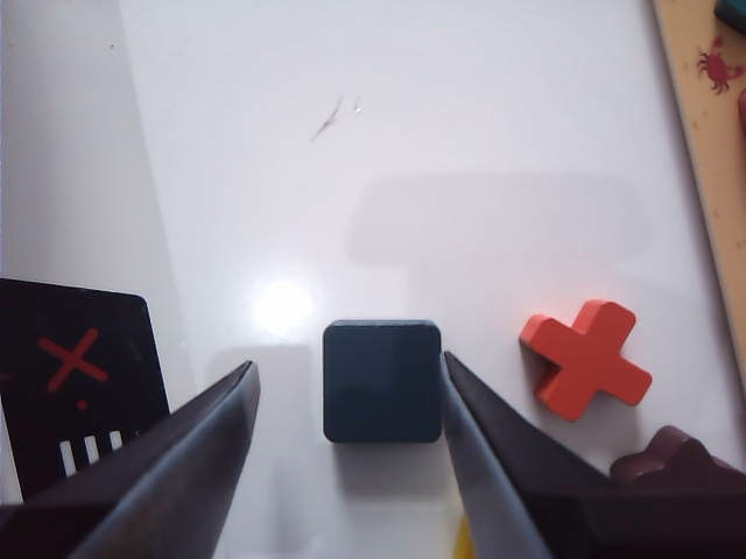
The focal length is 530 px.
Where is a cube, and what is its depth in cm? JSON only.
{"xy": [382, 380], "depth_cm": 14.8}
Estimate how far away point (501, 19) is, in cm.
16.0
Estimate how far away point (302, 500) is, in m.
0.164
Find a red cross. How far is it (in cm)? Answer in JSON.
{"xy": [586, 358], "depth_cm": 14.9}
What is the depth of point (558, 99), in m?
0.160
